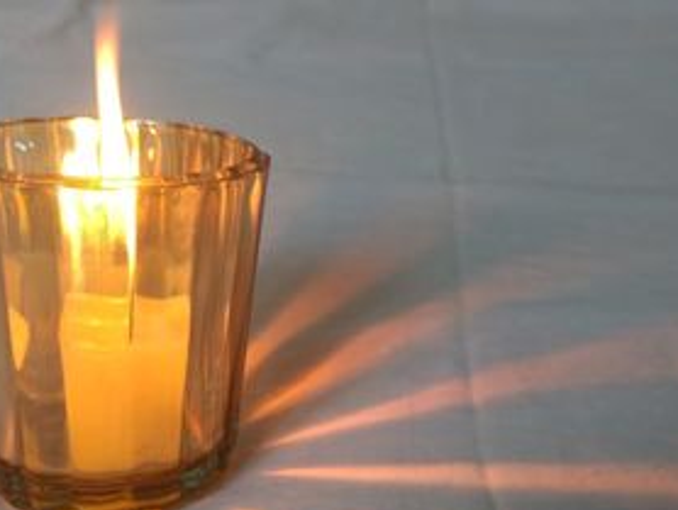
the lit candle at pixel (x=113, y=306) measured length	8.3cm
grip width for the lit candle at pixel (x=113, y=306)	2.3cm
